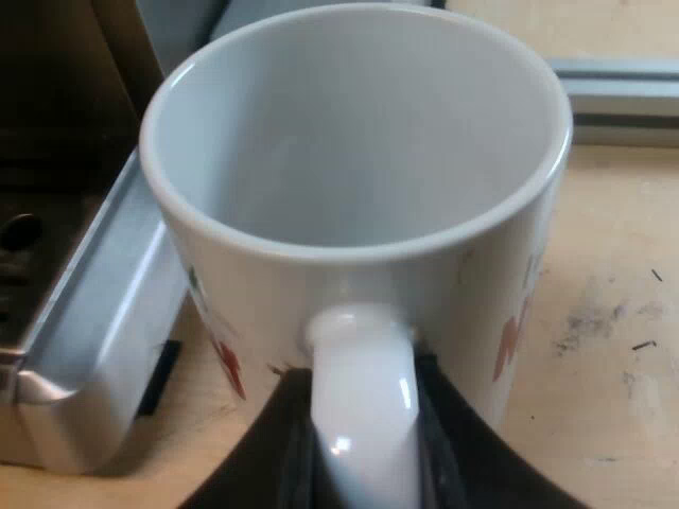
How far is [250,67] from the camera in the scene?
155mm

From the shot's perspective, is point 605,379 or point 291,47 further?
point 605,379

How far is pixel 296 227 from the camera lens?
18.7 centimetres

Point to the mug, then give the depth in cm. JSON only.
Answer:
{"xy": [350, 159], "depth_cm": 18.2}

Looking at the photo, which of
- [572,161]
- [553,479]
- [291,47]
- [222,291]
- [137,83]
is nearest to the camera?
[222,291]

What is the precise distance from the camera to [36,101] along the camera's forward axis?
0.915 ft

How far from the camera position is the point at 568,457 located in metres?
0.233

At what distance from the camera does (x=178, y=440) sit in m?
0.256

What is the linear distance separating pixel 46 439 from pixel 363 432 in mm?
172

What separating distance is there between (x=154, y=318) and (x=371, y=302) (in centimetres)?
16.5

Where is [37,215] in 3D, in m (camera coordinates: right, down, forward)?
(-0.126, -0.020, 0.264)

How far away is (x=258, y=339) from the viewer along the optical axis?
0.415 feet

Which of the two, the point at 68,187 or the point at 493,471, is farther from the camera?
the point at 68,187

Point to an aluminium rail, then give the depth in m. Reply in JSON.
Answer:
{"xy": [614, 101], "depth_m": 0.315}

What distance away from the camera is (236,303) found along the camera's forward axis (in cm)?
12.2

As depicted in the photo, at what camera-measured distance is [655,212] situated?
11.78 inches

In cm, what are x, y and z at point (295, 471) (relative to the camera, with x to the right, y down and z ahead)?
(-0.7, 2.7, 8.4)

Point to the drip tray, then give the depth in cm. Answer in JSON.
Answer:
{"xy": [94, 350], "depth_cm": 22.6}

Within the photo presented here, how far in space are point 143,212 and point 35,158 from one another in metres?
0.066

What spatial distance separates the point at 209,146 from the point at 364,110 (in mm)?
43
